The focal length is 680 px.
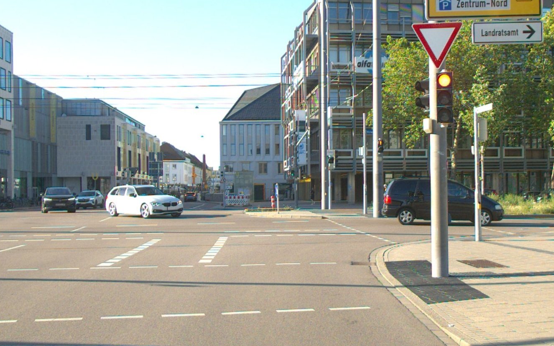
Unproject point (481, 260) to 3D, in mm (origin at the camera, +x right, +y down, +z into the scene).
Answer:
(4083, 1678, 13331)

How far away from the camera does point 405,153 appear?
66282 mm

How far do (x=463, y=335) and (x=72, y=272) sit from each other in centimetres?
753

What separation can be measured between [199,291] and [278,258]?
15.3 feet

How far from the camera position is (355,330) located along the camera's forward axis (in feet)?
23.6

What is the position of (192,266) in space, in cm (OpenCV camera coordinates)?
(-158, 169, 1277)

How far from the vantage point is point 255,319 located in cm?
781

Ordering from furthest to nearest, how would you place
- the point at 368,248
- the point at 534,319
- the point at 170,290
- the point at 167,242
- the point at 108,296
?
the point at 167,242
the point at 368,248
the point at 170,290
the point at 108,296
the point at 534,319

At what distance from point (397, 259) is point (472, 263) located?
5.02 ft

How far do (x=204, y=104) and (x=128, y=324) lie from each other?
29985 millimetres

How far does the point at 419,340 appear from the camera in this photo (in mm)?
6794

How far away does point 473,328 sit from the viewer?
717 cm

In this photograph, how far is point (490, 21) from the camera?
11.1 m

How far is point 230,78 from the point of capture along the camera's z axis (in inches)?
1350

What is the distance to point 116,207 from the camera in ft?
106

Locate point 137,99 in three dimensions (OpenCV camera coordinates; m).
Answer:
(-6.92, -3.49, 33.86)

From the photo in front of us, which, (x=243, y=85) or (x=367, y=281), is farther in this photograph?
(x=243, y=85)

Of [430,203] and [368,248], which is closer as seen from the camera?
[368,248]

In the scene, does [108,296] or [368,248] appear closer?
[108,296]

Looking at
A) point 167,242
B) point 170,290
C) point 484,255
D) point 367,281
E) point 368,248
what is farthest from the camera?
point 167,242

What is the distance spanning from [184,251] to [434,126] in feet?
166

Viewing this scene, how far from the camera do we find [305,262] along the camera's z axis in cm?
1335

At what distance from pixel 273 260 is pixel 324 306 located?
5.01 meters
